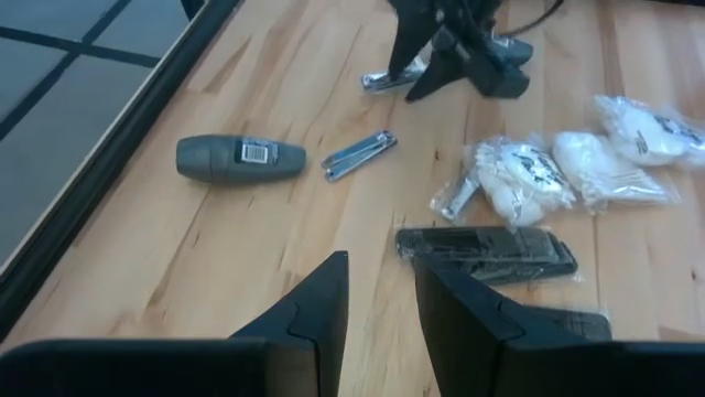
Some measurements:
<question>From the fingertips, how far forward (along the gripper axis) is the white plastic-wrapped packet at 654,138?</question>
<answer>22 cm.</answer>
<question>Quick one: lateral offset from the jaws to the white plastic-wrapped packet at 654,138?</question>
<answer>Right: 26 cm.</answer>
